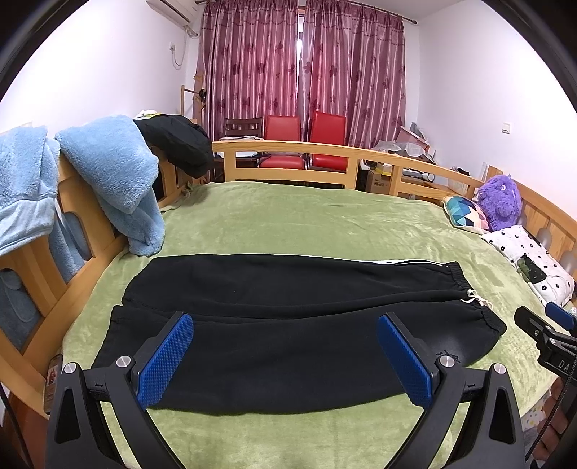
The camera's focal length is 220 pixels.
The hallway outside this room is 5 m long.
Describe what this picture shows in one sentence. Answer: Black robot grippers with blue pads reach toward a black garment spread on a green-covered bed in a room with dark pink curtains and red chairs.
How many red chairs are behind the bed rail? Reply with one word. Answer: Two
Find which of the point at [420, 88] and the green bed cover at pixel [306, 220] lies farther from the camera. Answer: the point at [420, 88]
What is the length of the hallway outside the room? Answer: 5 m
